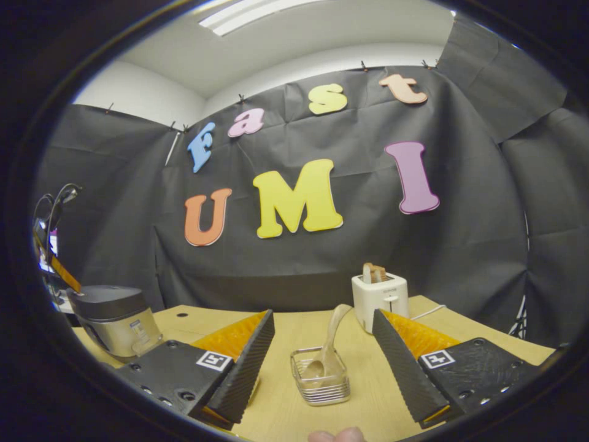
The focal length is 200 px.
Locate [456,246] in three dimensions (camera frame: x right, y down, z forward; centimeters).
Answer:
(55.4, 8.7, 52.3)

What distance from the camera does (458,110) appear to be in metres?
0.525

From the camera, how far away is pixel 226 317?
69.9 cm

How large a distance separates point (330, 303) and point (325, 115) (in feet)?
3.014

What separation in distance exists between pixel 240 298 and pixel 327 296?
0.386m

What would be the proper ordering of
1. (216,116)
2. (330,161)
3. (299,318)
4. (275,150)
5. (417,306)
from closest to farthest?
(417,306)
(299,318)
(330,161)
(275,150)
(216,116)

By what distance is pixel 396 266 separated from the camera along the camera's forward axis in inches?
24.27

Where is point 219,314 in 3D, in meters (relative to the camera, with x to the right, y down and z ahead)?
(-0.340, 0.447, 0.746)

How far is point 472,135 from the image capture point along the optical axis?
0.498 meters

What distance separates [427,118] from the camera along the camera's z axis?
1.960 ft

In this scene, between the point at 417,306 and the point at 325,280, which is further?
the point at 325,280

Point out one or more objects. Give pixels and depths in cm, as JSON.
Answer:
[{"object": "wooden spoon", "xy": [326, 350], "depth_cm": 24.3}, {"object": "chopstick holder", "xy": [320, 383], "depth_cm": 18.7}, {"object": "table", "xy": [297, 328], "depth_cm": 54.6}]

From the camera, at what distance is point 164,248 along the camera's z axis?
102.6cm

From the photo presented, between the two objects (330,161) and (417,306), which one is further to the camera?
(330,161)

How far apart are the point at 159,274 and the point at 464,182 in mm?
1629

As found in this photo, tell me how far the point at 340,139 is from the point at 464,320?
852mm

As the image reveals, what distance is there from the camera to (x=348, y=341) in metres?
0.413

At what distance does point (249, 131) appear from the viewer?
987 millimetres
